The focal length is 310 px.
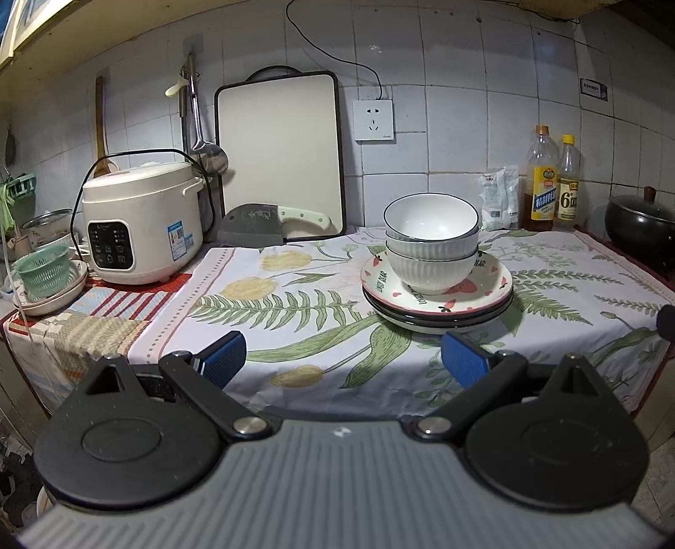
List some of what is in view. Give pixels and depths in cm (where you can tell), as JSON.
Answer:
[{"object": "cleaver", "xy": [270, 224], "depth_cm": 65.4}, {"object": "rice cooker", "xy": [141, 224], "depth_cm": 46.1}, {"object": "dish", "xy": [55, 303]}, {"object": "cutting board", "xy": [281, 156], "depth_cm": 63.6}]

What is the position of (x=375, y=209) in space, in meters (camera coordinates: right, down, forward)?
(0.081, -0.119, 0.718)

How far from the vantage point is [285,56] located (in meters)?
0.58

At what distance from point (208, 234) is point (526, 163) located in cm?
79.5

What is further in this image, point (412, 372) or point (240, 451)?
point (412, 372)

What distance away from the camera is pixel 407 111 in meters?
0.63

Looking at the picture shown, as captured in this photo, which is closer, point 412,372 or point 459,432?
point 459,432

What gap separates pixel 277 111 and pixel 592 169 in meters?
0.84

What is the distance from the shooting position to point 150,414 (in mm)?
57

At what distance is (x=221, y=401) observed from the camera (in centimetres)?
6.9

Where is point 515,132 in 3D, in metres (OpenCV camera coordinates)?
(0.423, -0.310, 0.628)

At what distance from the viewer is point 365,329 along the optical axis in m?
0.37

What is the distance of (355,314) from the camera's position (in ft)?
1.33

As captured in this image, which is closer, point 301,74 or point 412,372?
point 412,372

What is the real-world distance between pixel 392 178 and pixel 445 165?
12.9cm

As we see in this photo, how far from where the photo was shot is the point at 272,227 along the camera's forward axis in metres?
0.65

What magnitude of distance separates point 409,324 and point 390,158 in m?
0.45

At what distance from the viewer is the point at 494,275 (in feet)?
1.30
